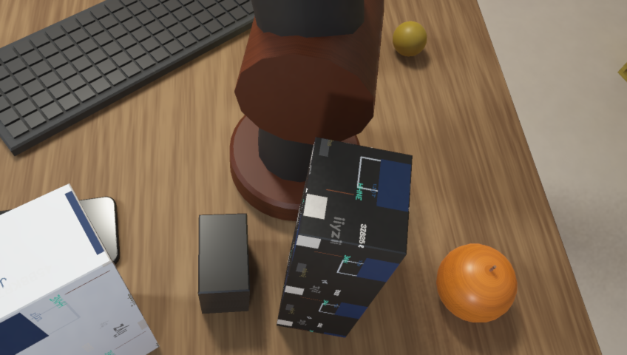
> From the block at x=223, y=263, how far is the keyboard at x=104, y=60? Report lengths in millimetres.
Roughly 302 mm in a straight line.
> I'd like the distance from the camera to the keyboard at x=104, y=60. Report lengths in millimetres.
That's 614 mm.
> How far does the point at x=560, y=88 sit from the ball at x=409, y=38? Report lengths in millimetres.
~1317 mm
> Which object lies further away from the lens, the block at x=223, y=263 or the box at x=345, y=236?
That would be the block.
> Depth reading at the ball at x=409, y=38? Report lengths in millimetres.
I'd estimate 658 mm.
